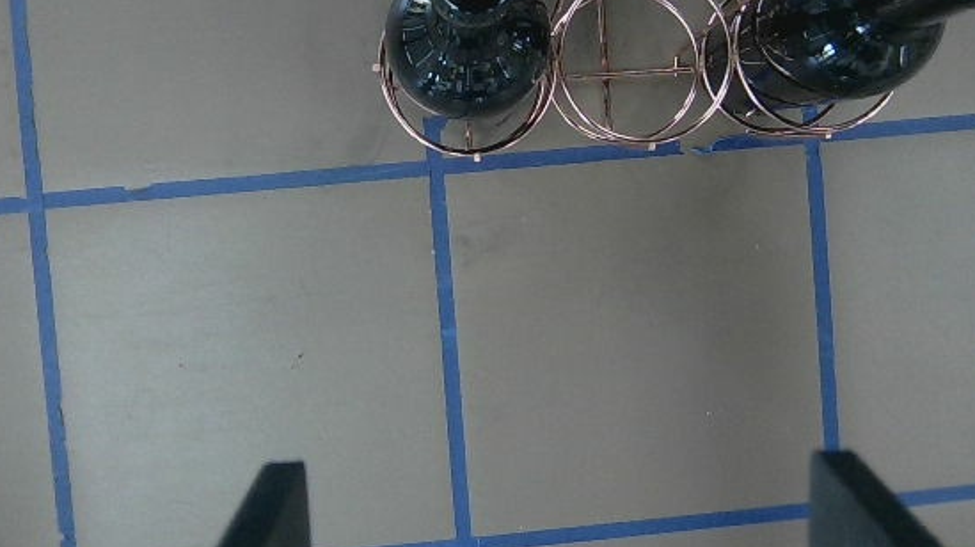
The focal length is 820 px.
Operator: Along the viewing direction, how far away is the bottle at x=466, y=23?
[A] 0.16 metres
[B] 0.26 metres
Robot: B
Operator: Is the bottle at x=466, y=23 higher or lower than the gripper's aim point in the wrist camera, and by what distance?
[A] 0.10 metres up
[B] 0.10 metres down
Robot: A
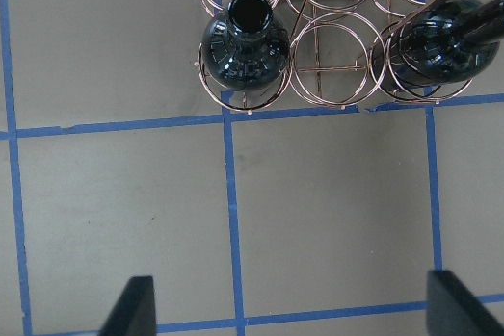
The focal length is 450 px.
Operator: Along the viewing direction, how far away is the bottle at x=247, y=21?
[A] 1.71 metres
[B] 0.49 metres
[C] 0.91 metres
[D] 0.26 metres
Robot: D
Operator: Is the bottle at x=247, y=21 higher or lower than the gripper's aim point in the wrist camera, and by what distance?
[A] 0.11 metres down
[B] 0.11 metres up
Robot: B
